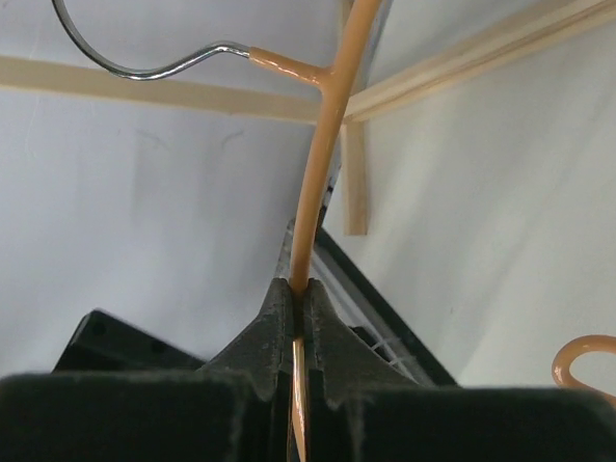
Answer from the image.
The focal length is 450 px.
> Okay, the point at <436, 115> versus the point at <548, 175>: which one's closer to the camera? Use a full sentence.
Comparing how far the point at <436, 115> and the point at <548, 175> are from the camera, the nearer is the point at <548, 175>.
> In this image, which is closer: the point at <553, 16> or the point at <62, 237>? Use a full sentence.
Of the two, the point at <553, 16> and the point at <62, 237>, the one nearest the camera is the point at <553, 16>.
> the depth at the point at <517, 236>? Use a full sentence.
By my estimate, the point at <517, 236> is 346 mm from the camera.
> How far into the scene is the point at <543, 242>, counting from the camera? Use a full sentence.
The depth at the point at <543, 242> is 328 mm.
